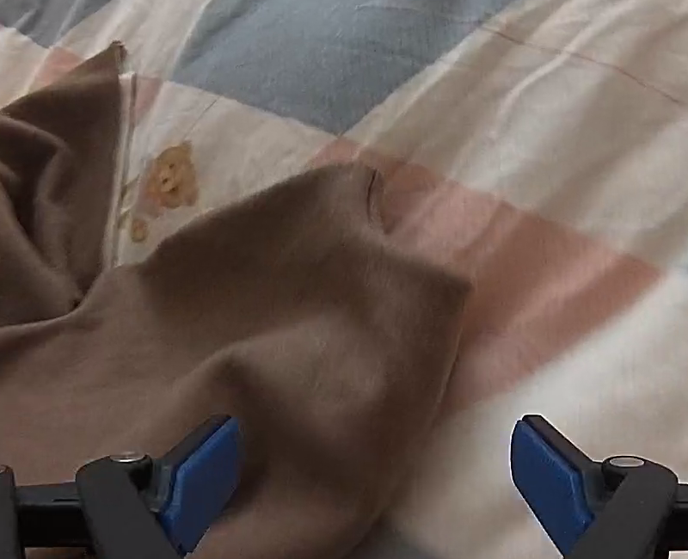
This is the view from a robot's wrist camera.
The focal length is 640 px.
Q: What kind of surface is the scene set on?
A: A bed with a patterned cover
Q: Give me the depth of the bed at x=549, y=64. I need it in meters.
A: About 0.218 m
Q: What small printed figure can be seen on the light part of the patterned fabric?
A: It looks like a small tan teddy bear.
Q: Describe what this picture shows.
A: A brown piece of clothing or cloth lies rumpled on fabric with blue-grey, pink and cream areas, with two blue-padded gripper fingers in the foreground.
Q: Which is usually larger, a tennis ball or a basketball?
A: A basketball is usually larger than a tennis ball.
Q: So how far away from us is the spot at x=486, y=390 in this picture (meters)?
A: About 0.212 m
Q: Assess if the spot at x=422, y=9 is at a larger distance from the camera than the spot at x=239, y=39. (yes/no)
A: No
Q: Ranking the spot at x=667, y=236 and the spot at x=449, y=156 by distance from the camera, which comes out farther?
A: The spot at x=449, y=156
